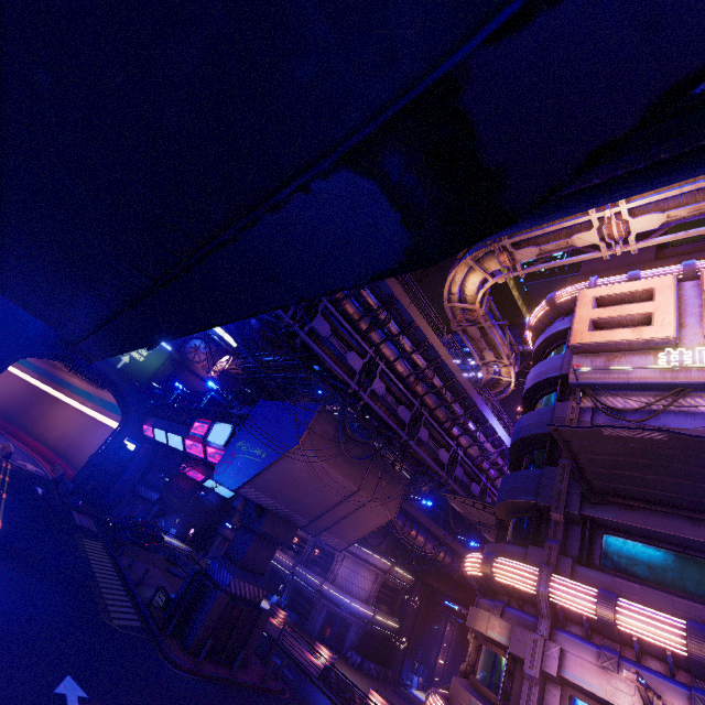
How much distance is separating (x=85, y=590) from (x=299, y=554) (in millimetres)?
25150

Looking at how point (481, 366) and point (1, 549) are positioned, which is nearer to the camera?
point (1, 549)

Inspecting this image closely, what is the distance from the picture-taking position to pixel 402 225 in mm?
393

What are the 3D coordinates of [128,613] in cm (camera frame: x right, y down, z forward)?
(-1204, 1400, 1894)

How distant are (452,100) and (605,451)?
12754 millimetres

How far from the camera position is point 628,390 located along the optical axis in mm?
13469

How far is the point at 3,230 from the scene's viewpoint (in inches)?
48.8

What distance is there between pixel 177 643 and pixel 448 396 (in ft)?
65.4

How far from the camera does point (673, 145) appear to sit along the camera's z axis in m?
1.34

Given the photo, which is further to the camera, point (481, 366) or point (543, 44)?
point (481, 366)

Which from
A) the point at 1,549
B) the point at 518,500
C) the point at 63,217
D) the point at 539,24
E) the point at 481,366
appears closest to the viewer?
the point at 539,24

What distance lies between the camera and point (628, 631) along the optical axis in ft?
30.7

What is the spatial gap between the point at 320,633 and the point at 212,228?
144 feet

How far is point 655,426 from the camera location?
1214cm

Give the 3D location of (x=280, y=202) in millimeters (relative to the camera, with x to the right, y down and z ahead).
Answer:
(-92, -192, 449)

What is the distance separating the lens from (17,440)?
5284 centimetres

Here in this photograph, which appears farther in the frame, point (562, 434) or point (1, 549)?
point (1, 549)

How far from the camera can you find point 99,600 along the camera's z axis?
18.5m

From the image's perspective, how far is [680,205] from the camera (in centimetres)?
1465

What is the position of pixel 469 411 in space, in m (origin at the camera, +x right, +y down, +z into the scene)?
(7.66, 3.85, 23.02)

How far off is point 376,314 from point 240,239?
17.5m

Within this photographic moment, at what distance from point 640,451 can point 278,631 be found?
32546 mm

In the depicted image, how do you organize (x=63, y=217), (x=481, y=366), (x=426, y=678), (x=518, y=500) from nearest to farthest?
(x=63, y=217)
(x=518, y=500)
(x=481, y=366)
(x=426, y=678)
